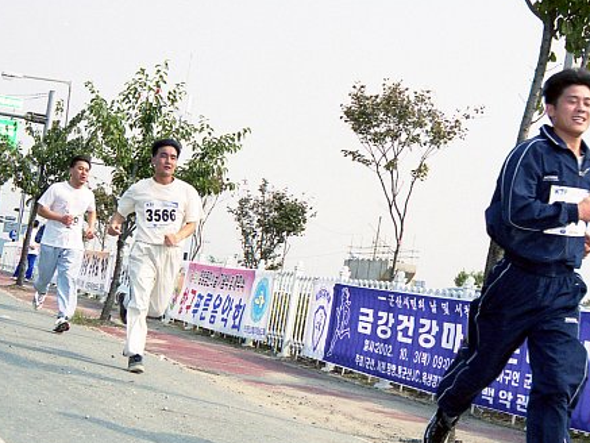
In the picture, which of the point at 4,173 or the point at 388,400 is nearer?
the point at 388,400

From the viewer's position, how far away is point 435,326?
13490 millimetres

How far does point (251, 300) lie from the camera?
20.8m

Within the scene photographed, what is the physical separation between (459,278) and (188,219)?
5968 centimetres

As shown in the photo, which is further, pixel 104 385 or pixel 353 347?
pixel 353 347

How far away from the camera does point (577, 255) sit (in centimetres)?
503

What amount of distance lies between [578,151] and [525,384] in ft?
22.8

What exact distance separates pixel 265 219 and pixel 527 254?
5353 cm

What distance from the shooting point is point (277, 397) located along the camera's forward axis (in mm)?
10705

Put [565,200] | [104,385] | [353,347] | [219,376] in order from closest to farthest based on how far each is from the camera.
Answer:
[565,200] < [104,385] < [219,376] < [353,347]

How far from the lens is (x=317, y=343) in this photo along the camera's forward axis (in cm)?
1743

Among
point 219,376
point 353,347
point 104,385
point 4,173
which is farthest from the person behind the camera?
point 4,173

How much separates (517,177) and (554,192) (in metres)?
0.19

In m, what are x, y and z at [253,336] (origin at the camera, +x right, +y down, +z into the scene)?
(-0.81, 2.25, 20.31)

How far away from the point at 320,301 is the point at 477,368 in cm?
1234

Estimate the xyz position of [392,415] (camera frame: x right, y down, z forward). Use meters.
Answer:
(1.06, 2.11, 11.33)

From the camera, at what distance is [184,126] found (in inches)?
855

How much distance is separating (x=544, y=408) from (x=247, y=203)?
5441 cm

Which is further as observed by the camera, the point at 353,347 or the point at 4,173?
the point at 4,173

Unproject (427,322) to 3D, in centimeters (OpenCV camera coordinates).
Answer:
(174, 132, 1370)

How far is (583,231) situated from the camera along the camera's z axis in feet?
16.5

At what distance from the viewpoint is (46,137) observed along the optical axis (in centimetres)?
3603

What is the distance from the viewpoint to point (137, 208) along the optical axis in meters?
9.86
